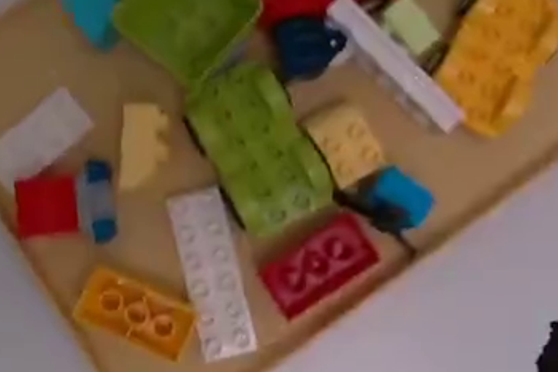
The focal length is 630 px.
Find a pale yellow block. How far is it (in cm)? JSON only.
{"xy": [345, 144], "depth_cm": 36.4}
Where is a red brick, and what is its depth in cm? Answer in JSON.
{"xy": [318, 264], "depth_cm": 35.6}
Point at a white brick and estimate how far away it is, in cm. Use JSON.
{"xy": [212, 273], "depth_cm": 36.1}
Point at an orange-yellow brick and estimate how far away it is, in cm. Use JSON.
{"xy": [134, 315], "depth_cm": 34.9}
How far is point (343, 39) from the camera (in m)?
0.355
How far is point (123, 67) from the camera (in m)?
0.384
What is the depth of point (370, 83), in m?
0.385
